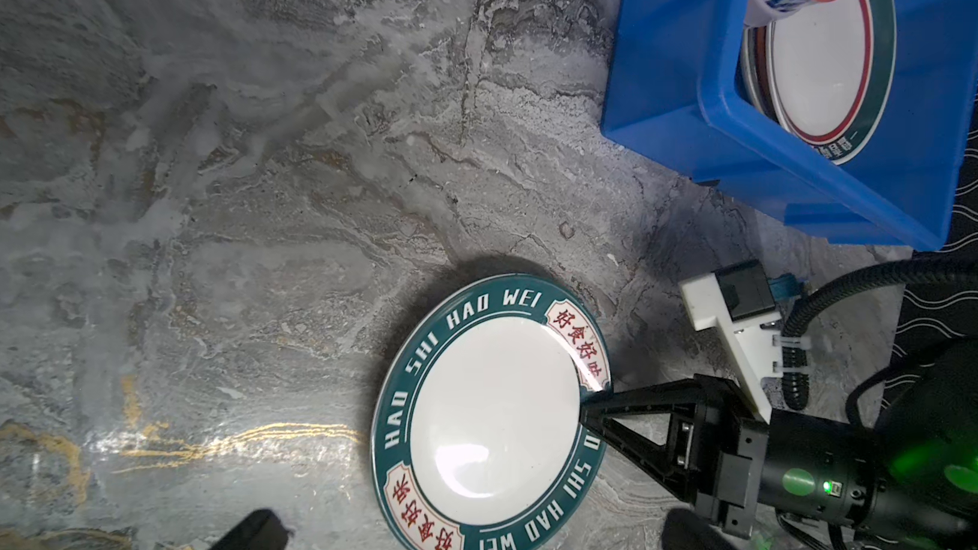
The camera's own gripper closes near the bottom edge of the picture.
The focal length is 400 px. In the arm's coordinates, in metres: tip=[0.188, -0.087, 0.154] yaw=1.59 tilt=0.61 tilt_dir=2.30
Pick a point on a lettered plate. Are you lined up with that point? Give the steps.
Lettered plate: at (492, 422)
Spot straight below the gripper: (344, 378)
Gap right in the image: about 0.092 m
Gap up in the image: about -0.037 m
Image right, in the arm's axes = (cos(yaw), sin(yaw)) = (cos(1.59), sin(1.59)) = (-0.019, 1.000)
Image up, in the arm's axes = (-sin(yaw), cos(yaw)) = (-1.000, -0.019)
Move = gap right * image right + gap up * image up = 0.092 * (-0.019, 1.000) + (-0.037) * (-1.000, -0.019) = (0.035, 0.093) m
Target = tip + move = (0.188, -0.087) + (0.035, 0.093) = (0.223, 0.006) m
Length of the move = sqrt(0.035^2 + 0.093^2) = 0.099 m
Lined up (within 0.02 m)? 0.099 >= 0.02, so no
